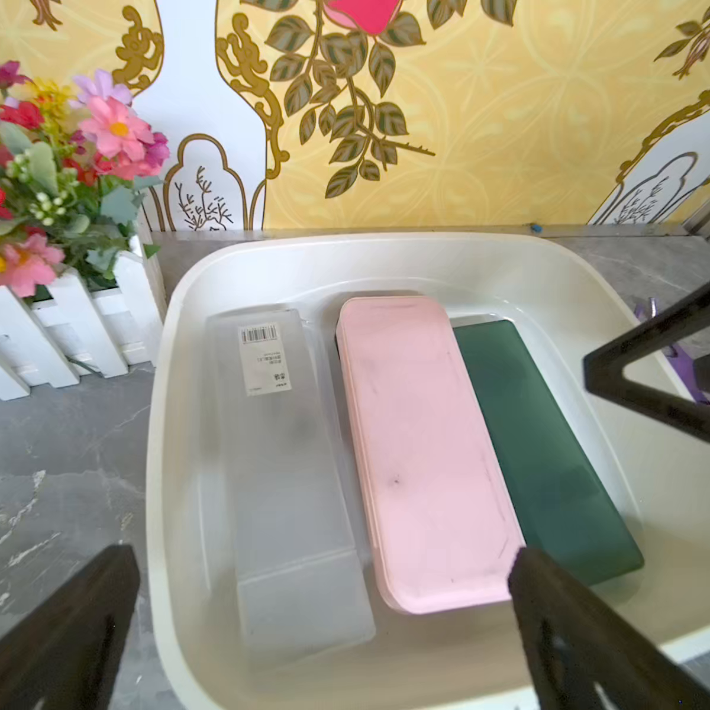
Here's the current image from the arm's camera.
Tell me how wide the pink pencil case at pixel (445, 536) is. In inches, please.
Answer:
3.6 inches wide.
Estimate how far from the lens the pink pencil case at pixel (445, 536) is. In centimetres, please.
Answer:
Looks like 23.2 centimetres.
